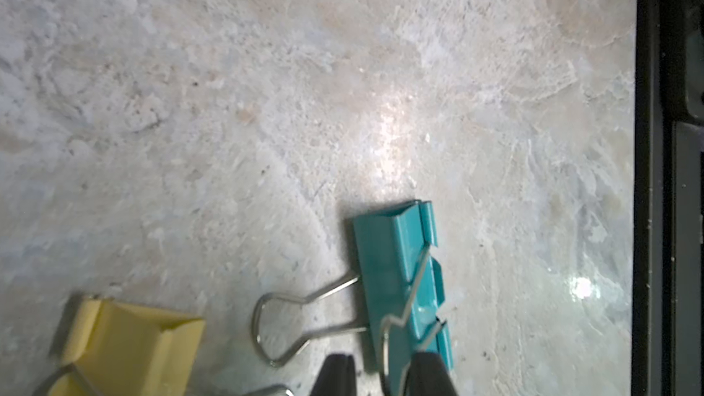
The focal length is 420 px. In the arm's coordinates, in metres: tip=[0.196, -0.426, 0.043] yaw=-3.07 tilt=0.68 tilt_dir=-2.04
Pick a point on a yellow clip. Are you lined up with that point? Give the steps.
Yellow clip: at (117, 391)
Going straight down, the gripper lands at: (339, 326)
Gap right in the picture ≈ -0.055 m
Gap up in the picture ≈ -0.002 m
Picture right, in the arm's axes = (cos(yaw), sin(yaw)) = (cos(-3.07), sin(-3.07)) = (-0.997, -0.072)
Picture up, in the arm's axes = (-sin(yaw), cos(yaw)) = (0.072, -0.997)
Move = gap right · picture right + gap up · picture up = -0.055 · (-0.997, -0.072) + (-0.002) · (0.072, -0.997) = (0.055, 0.006) m
Target = tip + move = (0.196, -0.426) + (0.055, 0.006) = (0.251, -0.420) m
Length of the move = √(0.055² + 0.006²) = 0.055 m
Lined up (within 0.02 m)? 0.055 ≥ 0.02, so no
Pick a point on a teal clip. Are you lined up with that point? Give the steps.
Teal clip: at (400, 273)
Going straight down, the gripper lands at: (339, 326)
Gap right in the picture ≈ 0.012 m
Gap up in the picture ≈ 0.017 m
Picture right, in the arm's axes = (cos(yaw), sin(yaw)) = (cos(-3.07), sin(-3.07)) = (-0.997, -0.072)
Picture up, in the arm's axes = (-sin(yaw), cos(yaw)) = (0.072, -0.997)
Move = gap right · picture right + gap up · picture up = 0.012 · (-0.997, -0.072) + 0.017 · (0.072, -0.997) = (-0.011, -0.018) m
Target = tip + move = (0.196, -0.426) + (-0.011, -0.018) = (0.185, -0.444) m
Length of the move = √((-0.011)² + (-0.018)²) = 0.021 m
Lined up (within 0.02 m)? 0.021 ≥ 0.02, so no
